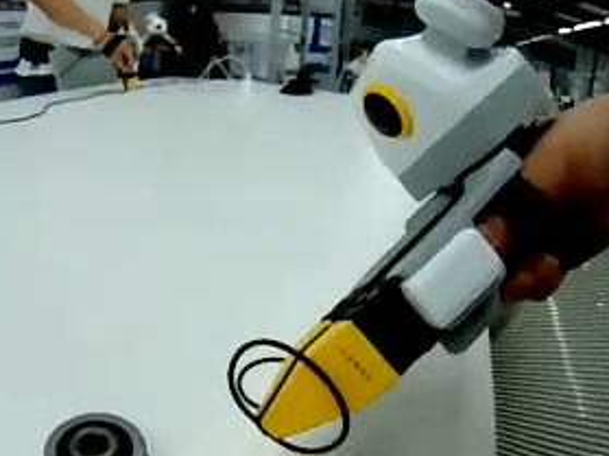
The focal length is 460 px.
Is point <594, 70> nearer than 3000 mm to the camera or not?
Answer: No
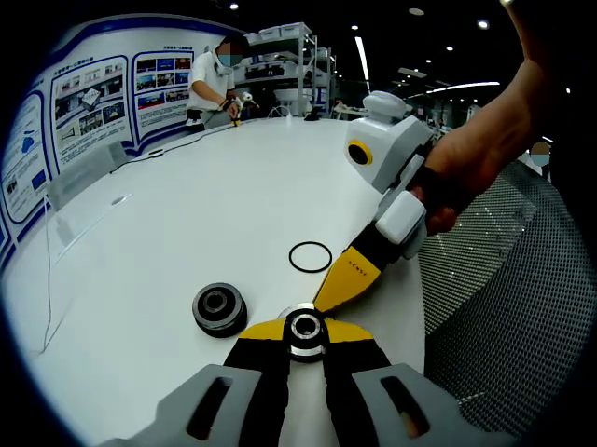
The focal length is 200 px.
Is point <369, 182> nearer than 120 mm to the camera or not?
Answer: No
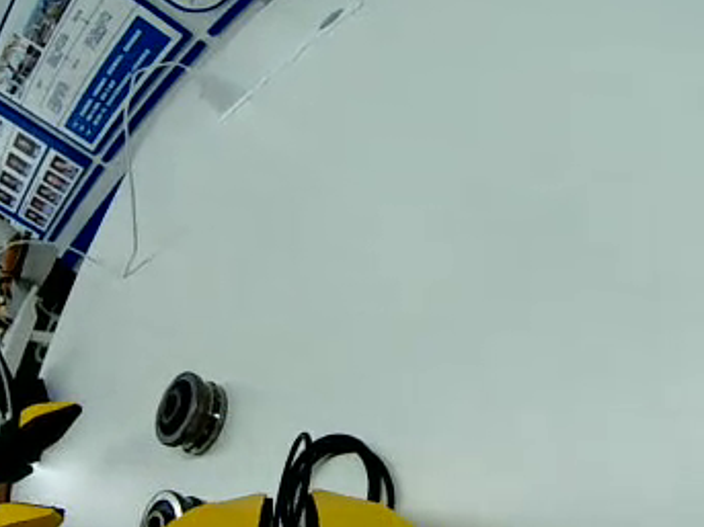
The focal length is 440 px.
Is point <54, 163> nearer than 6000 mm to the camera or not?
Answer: Yes
